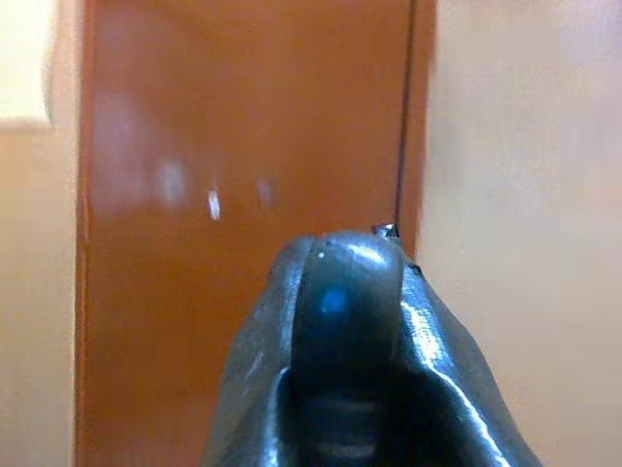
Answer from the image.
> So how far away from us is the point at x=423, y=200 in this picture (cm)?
Roughly 63.5 centimeters.
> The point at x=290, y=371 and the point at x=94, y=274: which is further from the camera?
The point at x=94, y=274.
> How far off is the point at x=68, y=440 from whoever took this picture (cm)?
Roughly 104.8 centimeters.
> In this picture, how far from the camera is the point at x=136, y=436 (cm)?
Roughly 88.9 centimeters.
